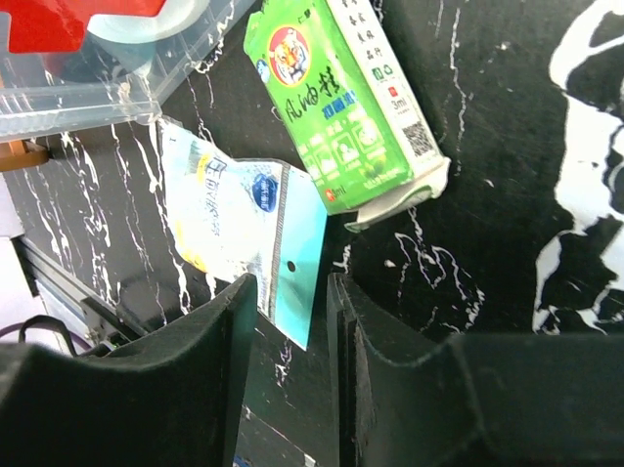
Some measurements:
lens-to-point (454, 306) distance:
12.3 centimetres.
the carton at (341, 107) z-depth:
9.9 centimetres.
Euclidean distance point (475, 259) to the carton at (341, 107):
5.9 centimetres.
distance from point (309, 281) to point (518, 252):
7.6 centimetres.
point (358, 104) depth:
9.7 centimetres.
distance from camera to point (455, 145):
10.6 centimetres.
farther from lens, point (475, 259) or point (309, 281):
Point (309, 281).
